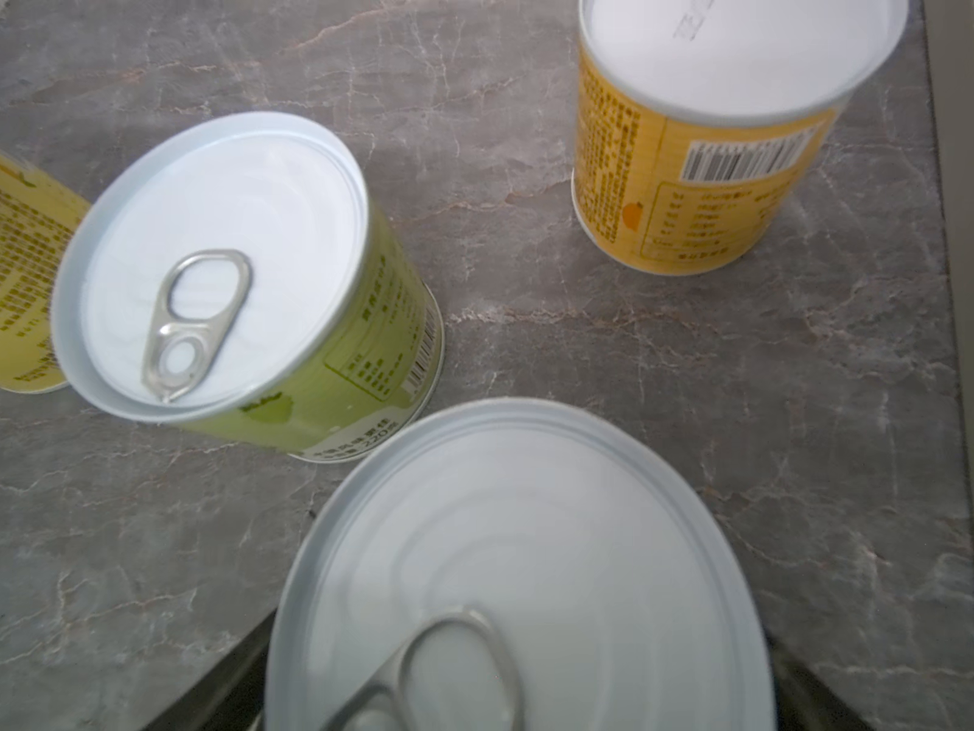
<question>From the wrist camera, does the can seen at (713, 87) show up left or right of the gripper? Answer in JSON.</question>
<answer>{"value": "right"}</answer>
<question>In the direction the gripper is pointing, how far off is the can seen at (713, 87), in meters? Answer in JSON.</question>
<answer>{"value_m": 0.048}</answer>
